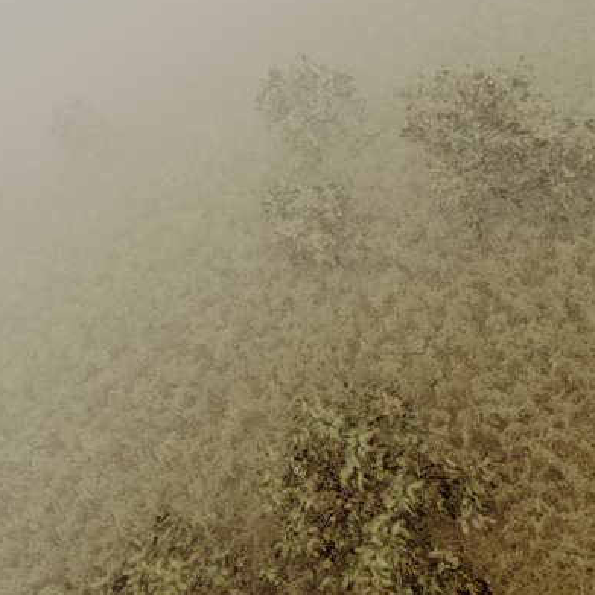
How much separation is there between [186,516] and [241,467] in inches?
48.2

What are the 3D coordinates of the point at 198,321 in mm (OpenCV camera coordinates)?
(-2455, 547, 12344)

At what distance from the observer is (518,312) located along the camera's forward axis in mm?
9057

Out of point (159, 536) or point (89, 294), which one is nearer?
point (159, 536)

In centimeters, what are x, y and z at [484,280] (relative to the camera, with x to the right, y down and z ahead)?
(374, -37, 965)

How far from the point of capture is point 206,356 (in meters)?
11.9

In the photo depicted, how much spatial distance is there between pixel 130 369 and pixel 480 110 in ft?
32.5

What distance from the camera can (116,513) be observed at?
367 inches

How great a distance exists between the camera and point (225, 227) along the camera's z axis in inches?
572

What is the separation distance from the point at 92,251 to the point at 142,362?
724 cm

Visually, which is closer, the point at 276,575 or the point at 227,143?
the point at 276,575

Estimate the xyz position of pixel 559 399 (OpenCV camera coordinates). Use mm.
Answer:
(4234, 1605, 7993)

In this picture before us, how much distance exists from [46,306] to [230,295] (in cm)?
669

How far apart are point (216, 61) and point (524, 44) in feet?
55.0

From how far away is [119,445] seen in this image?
11142 mm

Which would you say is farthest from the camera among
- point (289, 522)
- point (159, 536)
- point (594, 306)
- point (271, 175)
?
point (271, 175)

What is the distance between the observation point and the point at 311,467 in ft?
20.7

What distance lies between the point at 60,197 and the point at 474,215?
18.6 metres

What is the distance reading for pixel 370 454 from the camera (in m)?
5.85

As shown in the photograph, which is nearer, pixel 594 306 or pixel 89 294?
pixel 594 306

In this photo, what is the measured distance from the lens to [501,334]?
9.24 metres

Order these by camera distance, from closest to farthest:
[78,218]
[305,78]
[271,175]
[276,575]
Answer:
[276,575] < [305,78] < [271,175] < [78,218]

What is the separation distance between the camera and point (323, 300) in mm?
11583
